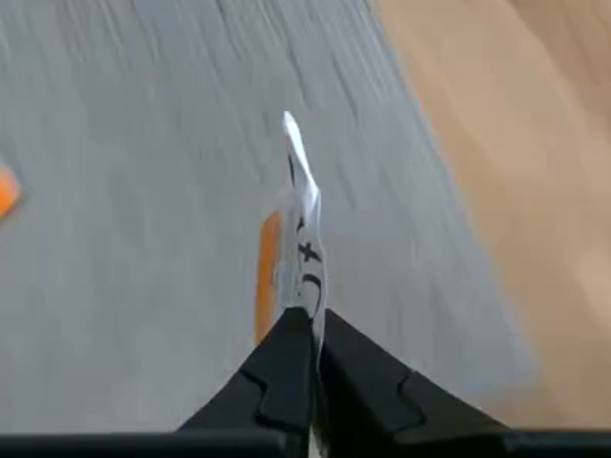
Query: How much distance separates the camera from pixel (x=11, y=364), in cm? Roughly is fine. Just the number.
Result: 22
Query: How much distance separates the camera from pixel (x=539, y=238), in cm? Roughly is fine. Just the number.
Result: 21
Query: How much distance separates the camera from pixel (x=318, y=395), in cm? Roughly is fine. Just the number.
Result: 9
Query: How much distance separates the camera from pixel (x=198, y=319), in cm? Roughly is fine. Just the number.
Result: 22
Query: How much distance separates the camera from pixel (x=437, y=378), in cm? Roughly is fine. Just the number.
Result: 21
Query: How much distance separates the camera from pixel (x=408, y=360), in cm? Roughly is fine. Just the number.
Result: 21
